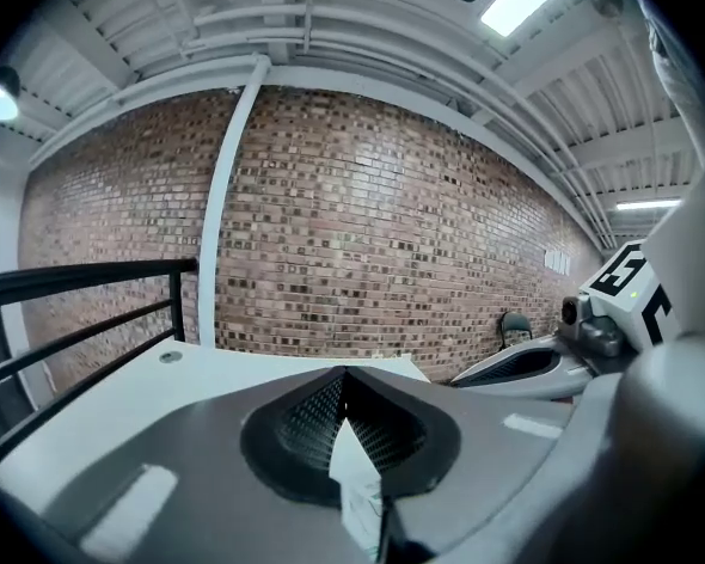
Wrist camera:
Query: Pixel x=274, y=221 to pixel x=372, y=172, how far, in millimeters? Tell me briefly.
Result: The distance from pixel x=274, y=221 to pixel x=372, y=172 is 728 mm.
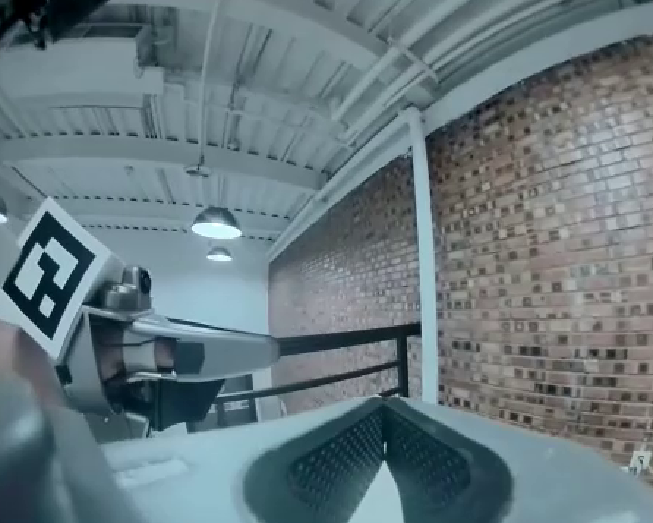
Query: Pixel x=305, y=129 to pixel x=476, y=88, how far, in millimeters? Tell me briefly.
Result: The distance from pixel x=305, y=129 to pixel x=476, y=88 is 1445 mm.
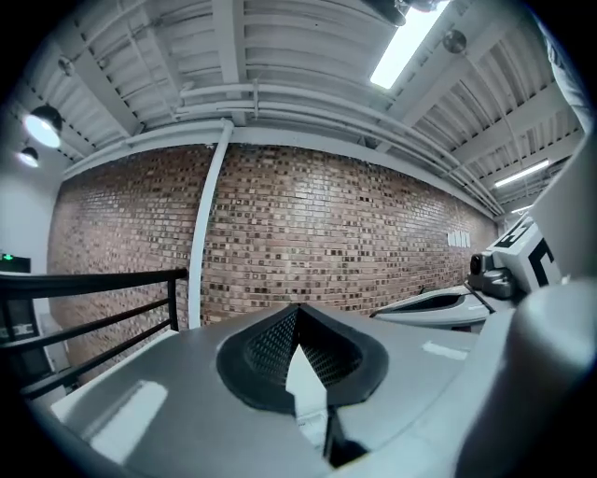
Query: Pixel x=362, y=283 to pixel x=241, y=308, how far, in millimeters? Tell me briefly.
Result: The distance from pixel x=362, y=283 to pixel x=241, y=308 is 1177 mm.
